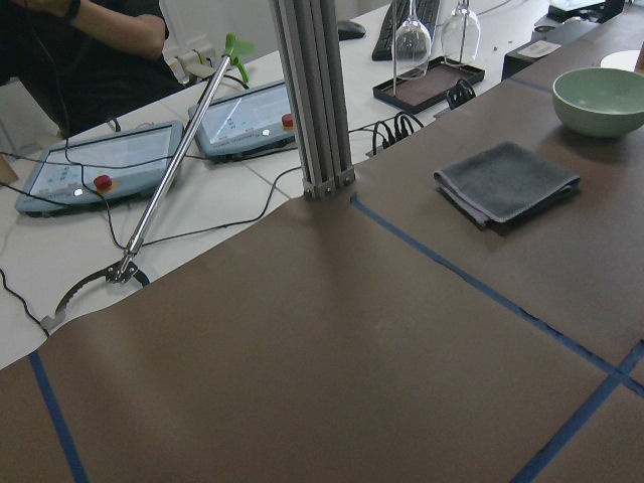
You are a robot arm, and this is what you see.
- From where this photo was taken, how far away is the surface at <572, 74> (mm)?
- approx. 660 mm
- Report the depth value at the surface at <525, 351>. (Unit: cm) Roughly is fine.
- approx. 42 cm
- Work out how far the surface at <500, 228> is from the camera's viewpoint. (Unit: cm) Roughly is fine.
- approx. 53 cm
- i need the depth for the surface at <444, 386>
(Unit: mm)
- approx. 408 mm
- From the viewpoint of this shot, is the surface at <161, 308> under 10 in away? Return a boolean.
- false
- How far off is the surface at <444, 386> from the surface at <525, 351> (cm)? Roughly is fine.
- approx. 8 cm
